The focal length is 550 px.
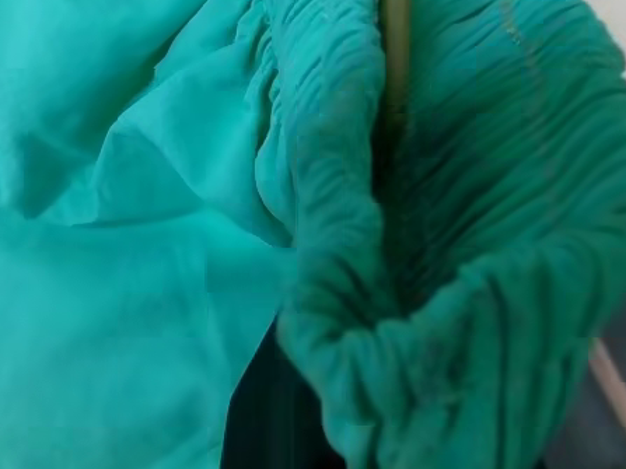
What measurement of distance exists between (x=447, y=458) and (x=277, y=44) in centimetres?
6.0

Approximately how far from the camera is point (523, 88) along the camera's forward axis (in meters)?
0.071

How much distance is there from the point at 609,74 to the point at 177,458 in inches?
3.66

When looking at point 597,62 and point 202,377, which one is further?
point 202,377

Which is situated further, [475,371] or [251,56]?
[251,56]

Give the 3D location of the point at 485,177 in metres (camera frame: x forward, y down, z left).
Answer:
(0.069, -0.007, -0.021)

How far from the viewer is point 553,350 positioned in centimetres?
6.6

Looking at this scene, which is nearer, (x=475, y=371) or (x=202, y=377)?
(x=475, y=371)

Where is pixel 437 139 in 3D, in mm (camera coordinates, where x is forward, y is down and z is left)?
(72, -12, -16)

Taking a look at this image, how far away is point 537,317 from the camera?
0.216 feet

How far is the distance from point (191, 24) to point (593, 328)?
83 mm

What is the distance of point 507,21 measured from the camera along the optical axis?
75 mm

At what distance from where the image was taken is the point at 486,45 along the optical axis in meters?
0.074

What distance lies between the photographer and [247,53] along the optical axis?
0.307 feet

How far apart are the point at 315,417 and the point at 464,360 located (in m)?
0.018

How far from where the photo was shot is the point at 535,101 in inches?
2.77

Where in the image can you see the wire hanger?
(395, 16)

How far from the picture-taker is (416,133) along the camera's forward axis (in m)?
0.073
